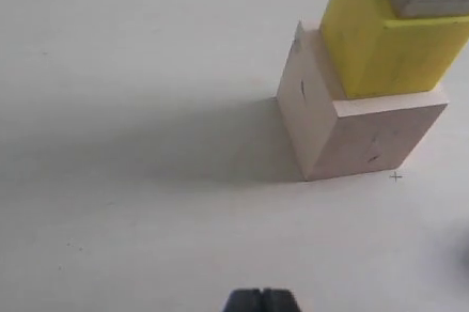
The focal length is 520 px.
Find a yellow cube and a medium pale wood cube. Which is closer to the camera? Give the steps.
Yellow cube: at (385, 55), depth ≈ 29.3 cm
Medium pale wood cube: at (342, 137), depth ≈ 33.7 cm
Compare the depths: 29.3 < 33.7
Closer: yellow cube
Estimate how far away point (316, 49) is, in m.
0.338
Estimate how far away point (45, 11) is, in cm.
41.5
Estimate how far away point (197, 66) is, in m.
0.416
